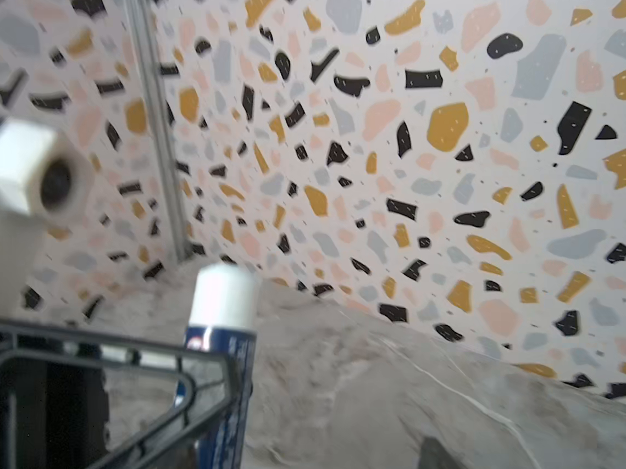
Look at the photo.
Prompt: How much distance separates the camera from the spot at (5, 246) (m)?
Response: ~0.130 m

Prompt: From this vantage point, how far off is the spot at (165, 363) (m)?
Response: ~0.109 m

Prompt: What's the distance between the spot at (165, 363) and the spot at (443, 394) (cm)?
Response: ~51.3 cm

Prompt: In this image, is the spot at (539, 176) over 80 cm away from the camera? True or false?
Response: False

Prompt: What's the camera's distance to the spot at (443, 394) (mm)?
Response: ~530 mm

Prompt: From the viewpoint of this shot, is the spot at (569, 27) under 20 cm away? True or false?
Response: False

